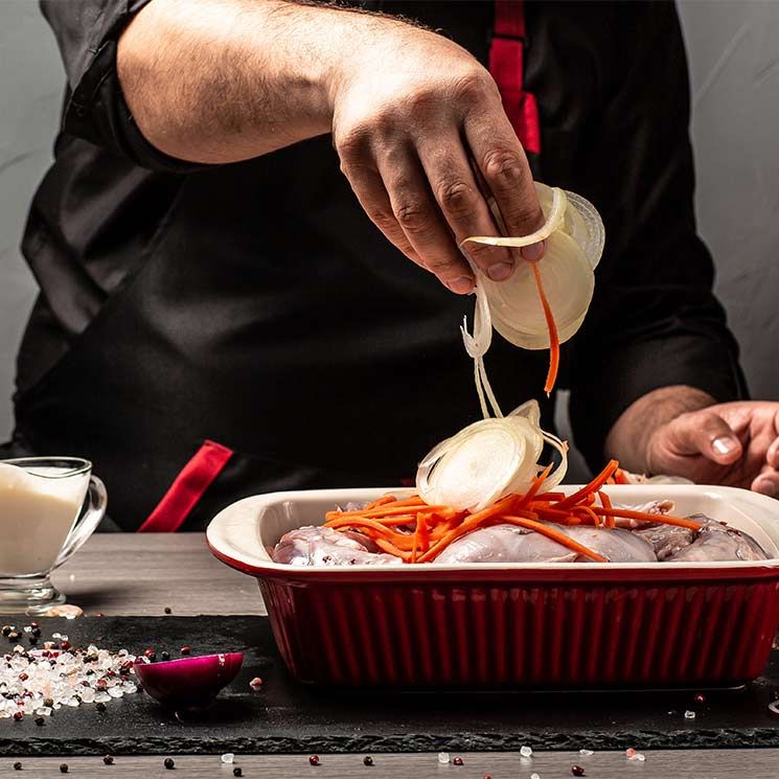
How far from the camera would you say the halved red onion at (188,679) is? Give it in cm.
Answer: 83.0
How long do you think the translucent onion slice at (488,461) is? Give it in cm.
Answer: 7.3
